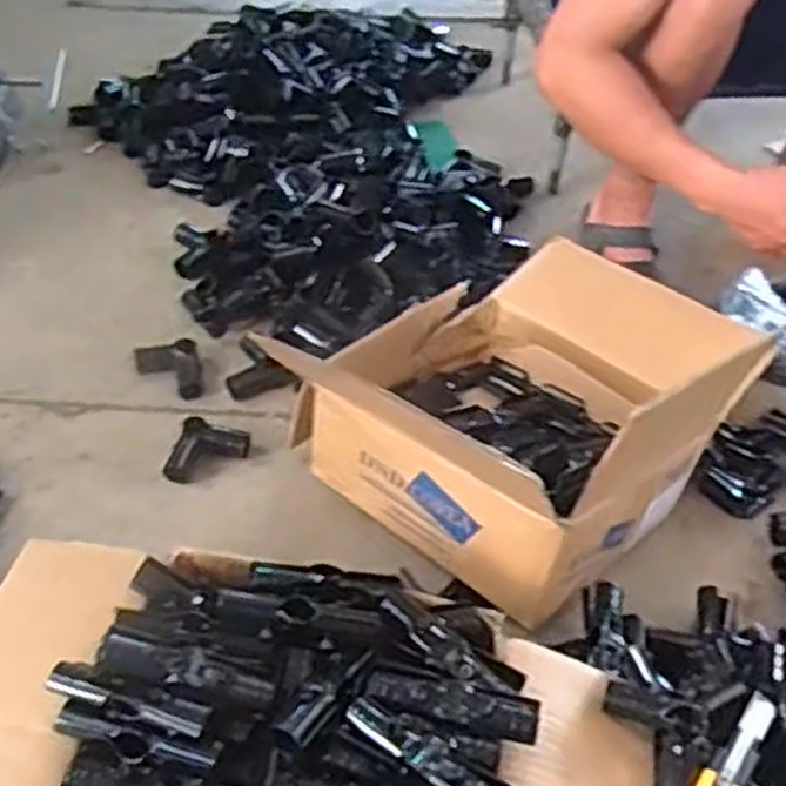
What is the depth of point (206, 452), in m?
1.07
